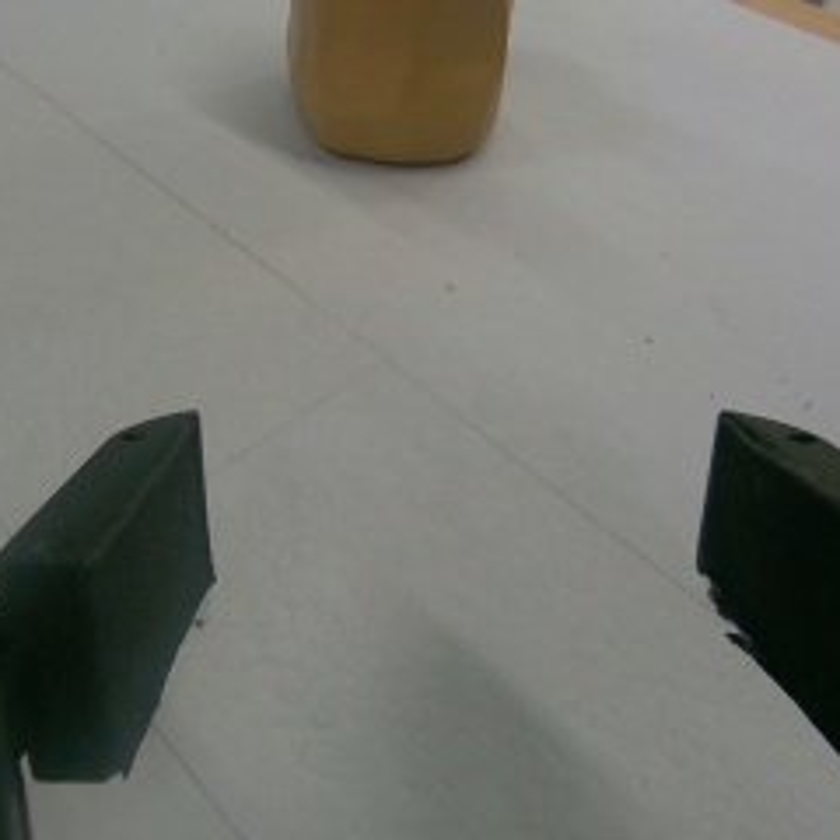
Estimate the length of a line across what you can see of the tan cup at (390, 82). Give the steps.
Actual span ≈ 6.6 cm
Opposite edges: (292, 82), (502, 82)
Apparent span = 502 − 292 = 210 px
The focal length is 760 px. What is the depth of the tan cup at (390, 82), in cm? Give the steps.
Distance = focal length × actual span / apparent span = 760 × 6.6 / 210 = 23.9 cm
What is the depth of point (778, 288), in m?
0.23
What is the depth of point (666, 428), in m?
0.19
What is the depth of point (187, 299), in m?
0.20
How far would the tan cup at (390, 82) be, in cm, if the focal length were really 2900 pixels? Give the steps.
Distance = focal length × actual span / apparent span = 2900 × 6.6 / 210 = 91.1 cm
